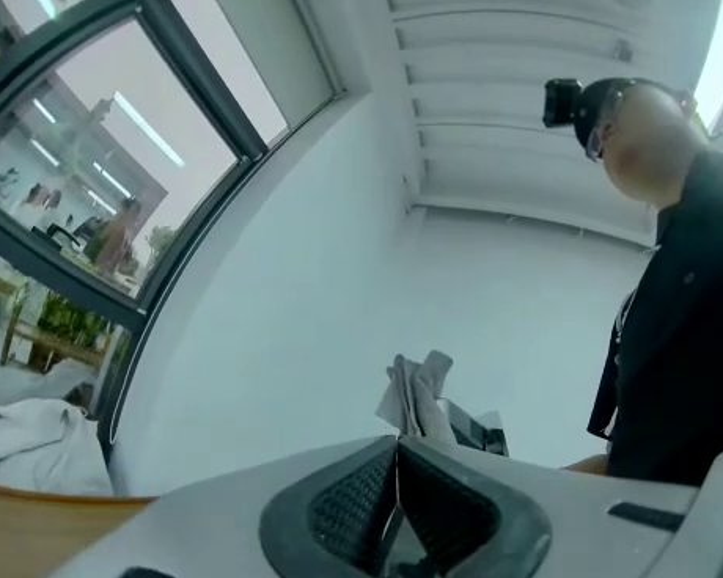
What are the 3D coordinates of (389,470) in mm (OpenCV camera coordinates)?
(10, 77, 83)

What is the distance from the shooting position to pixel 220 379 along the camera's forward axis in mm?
687

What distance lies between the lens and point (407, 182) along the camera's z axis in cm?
188.3

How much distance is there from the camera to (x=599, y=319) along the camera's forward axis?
1098 millimetres

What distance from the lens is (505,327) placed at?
129.5cm

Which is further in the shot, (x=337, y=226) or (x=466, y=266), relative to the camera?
(x=466, y=266)

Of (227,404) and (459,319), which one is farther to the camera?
(459,319)

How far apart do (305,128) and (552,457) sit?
2156 millimetres

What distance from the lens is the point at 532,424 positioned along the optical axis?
38.00 inches

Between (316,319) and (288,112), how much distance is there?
1011mm

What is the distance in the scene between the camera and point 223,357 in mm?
701

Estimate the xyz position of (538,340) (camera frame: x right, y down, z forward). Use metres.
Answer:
(1.071, 0.287, 1.186)

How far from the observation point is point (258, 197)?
829 mm

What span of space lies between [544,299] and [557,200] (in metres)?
0.867

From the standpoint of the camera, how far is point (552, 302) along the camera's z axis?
50.12 inches

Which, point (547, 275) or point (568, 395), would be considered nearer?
point (568, 395)

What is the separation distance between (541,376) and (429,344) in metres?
0.704
